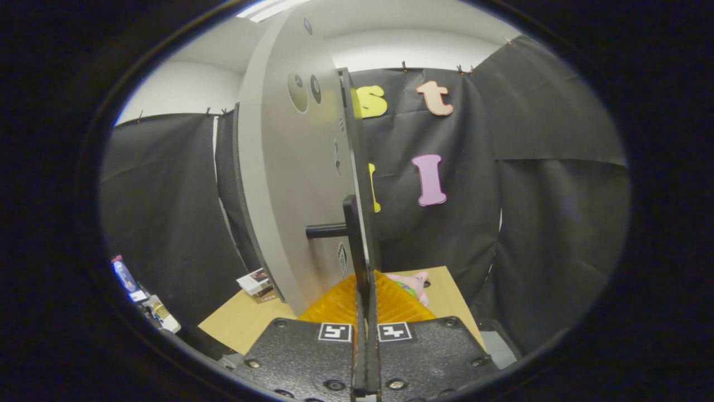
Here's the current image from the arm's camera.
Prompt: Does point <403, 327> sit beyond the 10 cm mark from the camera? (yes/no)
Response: no

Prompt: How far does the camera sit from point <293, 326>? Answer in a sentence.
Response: Point <293, 326> sits about 5.8 cm away.

